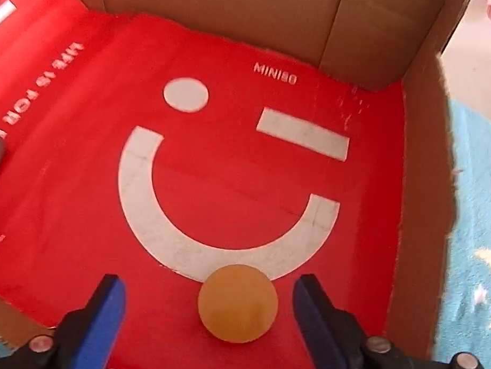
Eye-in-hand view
**teleop here, will the orange disc at x=238, y=299 fit between the pads at 0.02 m open?
a. No
b. Yes**
a. No

**The orange disc at x=238, y=299 is how far from the camera?
a. 0.039 m
b. 0.075 m
c. 0.144 m**
c. 0.144 m

